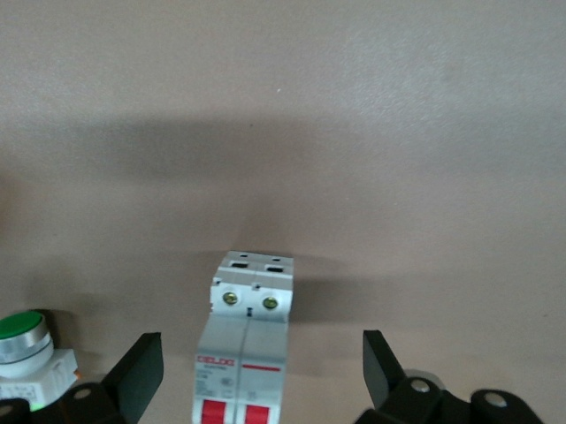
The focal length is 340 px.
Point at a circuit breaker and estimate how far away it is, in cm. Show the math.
Position in the image: (246, 344)
Opposite edges: (201, 335), (287, 344)
Size in the image = sqrt((287 - 201)^2 + (344 - 335)^2) = 86 px
Actual size: about 3.8 cm
Depth = focal length * actual size / size in the image = 340 * 3.8 / 86 = 15.0 cm
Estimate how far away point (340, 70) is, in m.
0.17
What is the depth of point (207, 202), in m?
0.19
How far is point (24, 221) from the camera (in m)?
0.19
